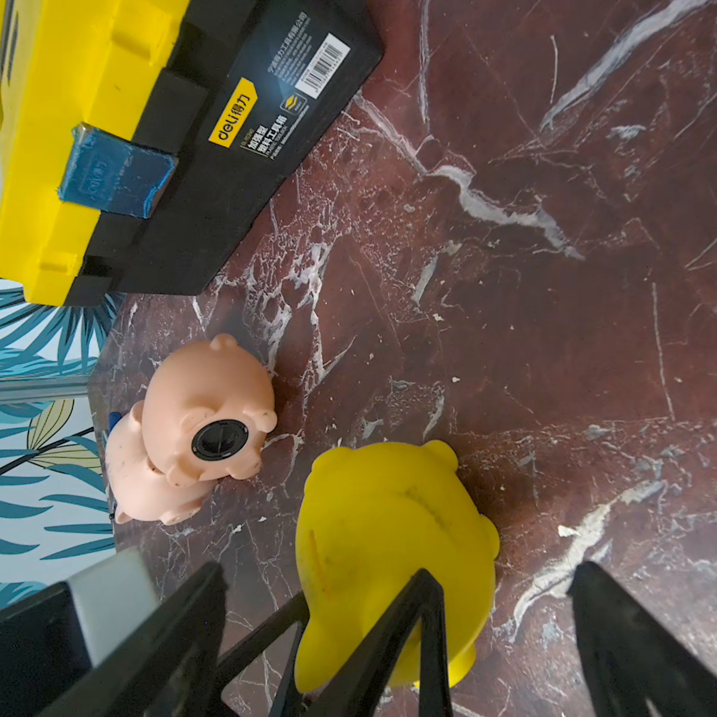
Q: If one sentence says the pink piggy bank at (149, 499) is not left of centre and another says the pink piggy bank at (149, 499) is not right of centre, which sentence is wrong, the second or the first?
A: the first
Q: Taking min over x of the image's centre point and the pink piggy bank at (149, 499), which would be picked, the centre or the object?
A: the object
